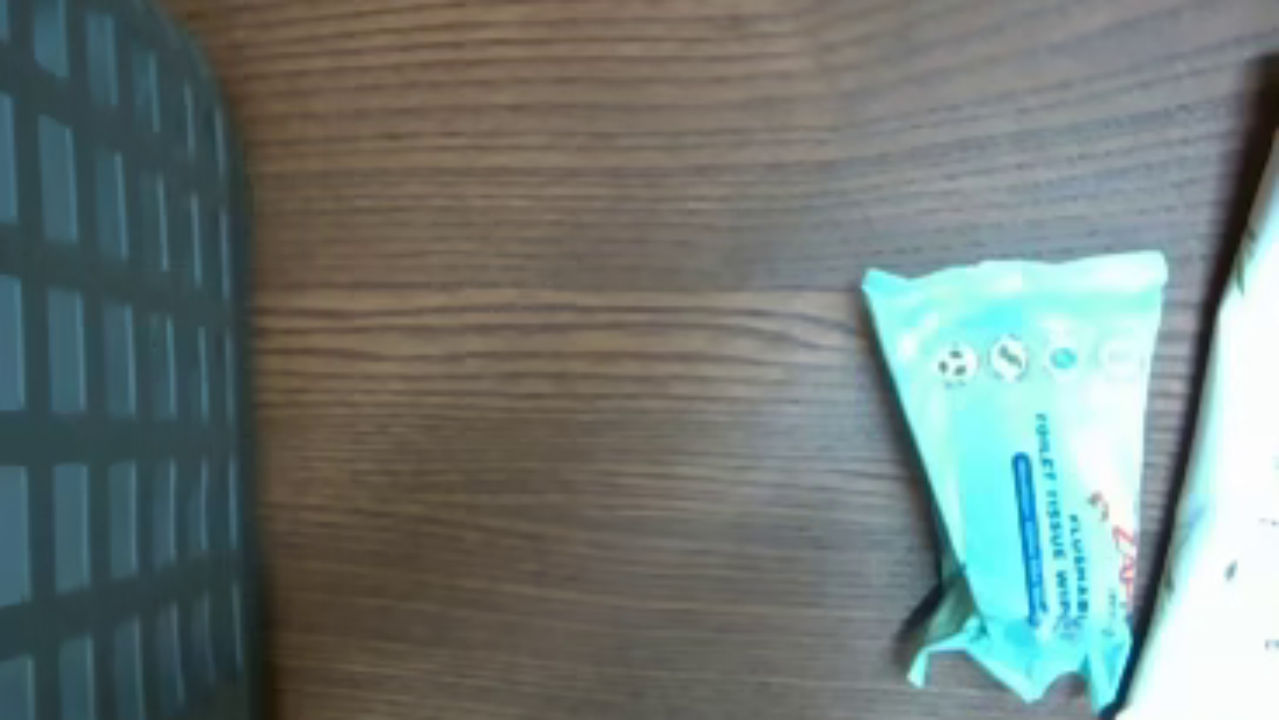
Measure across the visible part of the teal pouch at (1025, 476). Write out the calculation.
True size ≈ 12.3 cm
Edge pixels: (1013, 261), (1038, 698)
Size in pixels = √((1038 − 1013)² + (698 − 261)²) = 438 px
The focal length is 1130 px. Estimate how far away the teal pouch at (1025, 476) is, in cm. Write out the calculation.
Distance = focal length × true size / size in pixels = 1130 × 12.3 / 438 = 31.7 cm
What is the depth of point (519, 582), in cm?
36.4
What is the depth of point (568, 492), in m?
0.362
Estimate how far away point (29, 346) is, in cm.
22.6
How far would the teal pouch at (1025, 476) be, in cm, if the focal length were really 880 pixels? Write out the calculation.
Distance = focal length × true size / size in pixels = 880 × 12.3 / 438 = 24.7 cm
